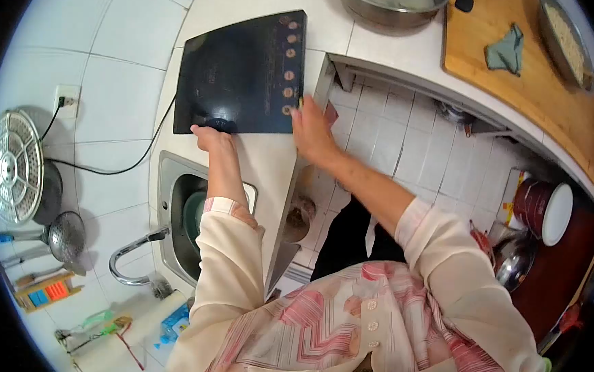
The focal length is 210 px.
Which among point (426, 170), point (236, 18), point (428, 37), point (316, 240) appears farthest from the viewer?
point (316, 240)

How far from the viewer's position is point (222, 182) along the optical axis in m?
0.350

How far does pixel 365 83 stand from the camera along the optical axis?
3.462 feet

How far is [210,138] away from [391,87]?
1042 millimetres

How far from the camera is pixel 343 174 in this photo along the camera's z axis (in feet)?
1.014

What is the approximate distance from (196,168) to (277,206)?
0.268 metres

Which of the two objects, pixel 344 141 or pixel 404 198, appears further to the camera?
pixel 344 141

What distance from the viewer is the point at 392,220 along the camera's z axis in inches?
10.60

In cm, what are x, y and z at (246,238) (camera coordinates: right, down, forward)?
(-7.7, 8.0, 30.4)

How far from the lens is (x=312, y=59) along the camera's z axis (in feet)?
1.352

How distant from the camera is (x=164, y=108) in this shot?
59.7 centimetres

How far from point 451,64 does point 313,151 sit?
0.354m

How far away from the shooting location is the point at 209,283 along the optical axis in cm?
22.2

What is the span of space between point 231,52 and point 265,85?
0.138 m

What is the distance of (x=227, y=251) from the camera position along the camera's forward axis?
0.273m

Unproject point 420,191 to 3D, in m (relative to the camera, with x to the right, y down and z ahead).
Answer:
(0.744, 0.043, 1.112)

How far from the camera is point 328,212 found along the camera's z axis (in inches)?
51.70

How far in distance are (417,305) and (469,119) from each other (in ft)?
3.918

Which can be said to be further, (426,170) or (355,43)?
(426,170)

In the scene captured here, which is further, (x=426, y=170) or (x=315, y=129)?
(x=426, y=170)

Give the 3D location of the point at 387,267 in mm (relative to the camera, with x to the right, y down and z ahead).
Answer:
(142, 132, 295)

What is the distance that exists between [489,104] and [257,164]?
1.996 feet

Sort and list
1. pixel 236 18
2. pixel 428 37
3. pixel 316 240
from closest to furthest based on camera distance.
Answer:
pixel 428 37 < pixel 236 18 < pixel 316 240
